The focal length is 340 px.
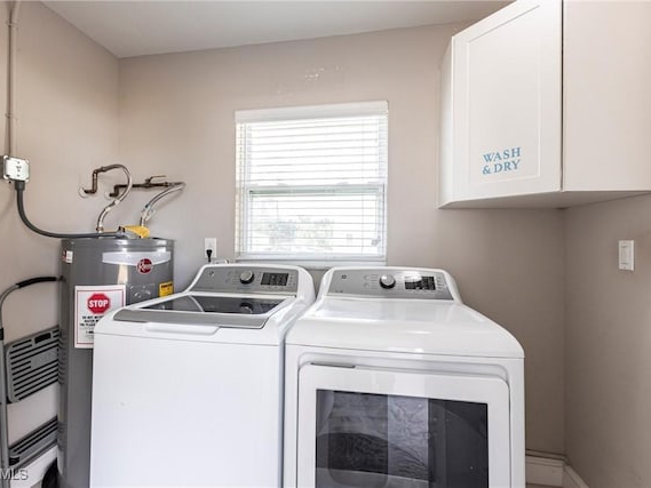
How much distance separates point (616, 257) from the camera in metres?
1.39

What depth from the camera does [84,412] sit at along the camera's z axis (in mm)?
1538

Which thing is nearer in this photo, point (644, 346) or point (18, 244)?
point (644, 346)

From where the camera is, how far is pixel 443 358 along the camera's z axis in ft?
3.29

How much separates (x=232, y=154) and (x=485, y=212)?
1.47 metres

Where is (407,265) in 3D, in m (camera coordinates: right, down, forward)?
(0.45, 0.12, 1.89)

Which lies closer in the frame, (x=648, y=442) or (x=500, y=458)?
(x=500, y=458)

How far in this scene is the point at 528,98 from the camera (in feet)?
4.10

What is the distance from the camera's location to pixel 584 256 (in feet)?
5.27

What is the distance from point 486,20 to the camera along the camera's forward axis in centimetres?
137

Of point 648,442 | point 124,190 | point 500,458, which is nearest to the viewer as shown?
point 500,458

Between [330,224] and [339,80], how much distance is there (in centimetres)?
83

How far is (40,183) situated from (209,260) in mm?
906

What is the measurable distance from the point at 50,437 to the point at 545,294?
2615 mm

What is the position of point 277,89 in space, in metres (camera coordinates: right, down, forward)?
(-0.29, -0.92, 2.02)

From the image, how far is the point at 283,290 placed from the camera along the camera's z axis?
1.71 m

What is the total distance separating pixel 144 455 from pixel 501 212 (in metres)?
1.90

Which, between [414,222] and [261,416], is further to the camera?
[414,222]

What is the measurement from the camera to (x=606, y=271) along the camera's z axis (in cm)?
145

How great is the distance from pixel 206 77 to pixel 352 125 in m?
0.97

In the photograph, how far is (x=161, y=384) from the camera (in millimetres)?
1135

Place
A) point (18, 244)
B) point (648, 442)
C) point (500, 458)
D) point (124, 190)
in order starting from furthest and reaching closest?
point (124, 190), point (18, 244), point (648, 442), point (500, 458)

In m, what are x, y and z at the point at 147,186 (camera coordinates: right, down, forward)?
(-1.11, -0.36, 2.10)
